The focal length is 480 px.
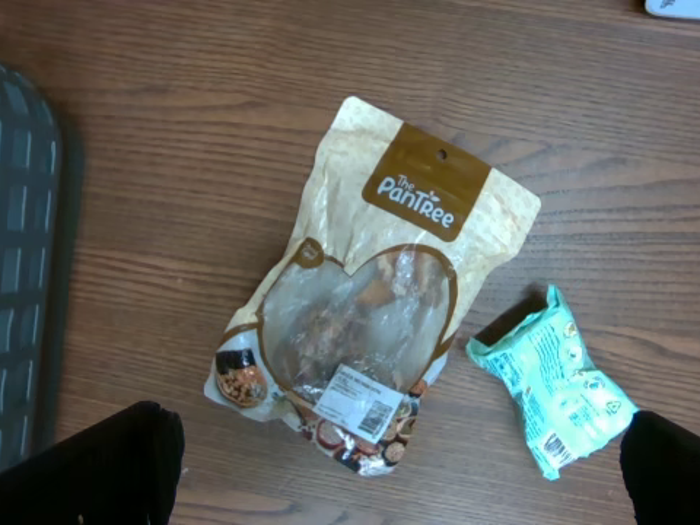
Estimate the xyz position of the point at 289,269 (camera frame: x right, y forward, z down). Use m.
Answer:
(-0.040, 0.328, 0.004)

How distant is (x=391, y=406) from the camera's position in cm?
31.0

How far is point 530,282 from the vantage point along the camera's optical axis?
32.5 cm

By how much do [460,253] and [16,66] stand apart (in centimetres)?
35.2

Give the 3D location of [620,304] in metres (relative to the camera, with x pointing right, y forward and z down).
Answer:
(0.191, 0.317, 0.029)

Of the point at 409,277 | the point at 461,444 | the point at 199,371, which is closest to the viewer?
the point at 409,277

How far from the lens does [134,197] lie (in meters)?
0.36

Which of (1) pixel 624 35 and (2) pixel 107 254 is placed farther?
(2) pixel 107 254

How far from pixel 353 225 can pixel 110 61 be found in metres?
0.22

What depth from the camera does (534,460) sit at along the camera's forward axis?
32.7cm

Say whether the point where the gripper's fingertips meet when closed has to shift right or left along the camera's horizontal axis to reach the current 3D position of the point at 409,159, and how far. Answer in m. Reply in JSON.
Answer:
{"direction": "right", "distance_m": 0.031}

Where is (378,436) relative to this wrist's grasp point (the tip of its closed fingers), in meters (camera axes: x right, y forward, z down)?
(0.011, 0.219, 0.082)

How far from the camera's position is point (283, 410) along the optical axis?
0.32 m

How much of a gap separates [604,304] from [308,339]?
8.17 inches

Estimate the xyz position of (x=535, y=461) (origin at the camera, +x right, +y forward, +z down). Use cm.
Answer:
(13.4, 32.7, 14.3)

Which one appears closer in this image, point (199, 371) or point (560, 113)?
point (560, 113)

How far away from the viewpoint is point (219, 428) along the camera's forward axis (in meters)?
0.36

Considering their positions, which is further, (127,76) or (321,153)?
(127,76)

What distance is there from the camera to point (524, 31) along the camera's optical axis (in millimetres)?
323

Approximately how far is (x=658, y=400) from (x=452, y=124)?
9.64 inches

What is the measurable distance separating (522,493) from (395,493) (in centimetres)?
9.2

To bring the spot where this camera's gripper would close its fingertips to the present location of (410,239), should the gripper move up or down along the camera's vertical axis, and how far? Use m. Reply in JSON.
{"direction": "up", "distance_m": 0.048}

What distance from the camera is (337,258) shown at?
31.9 cm

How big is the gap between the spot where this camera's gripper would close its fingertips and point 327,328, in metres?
0.22

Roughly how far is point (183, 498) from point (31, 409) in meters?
0.12

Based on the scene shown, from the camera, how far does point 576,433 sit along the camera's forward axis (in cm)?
30.0

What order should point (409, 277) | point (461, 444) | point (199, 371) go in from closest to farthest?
1. point (409, 277)
2. point (461, 444)
3. point (199, 371)
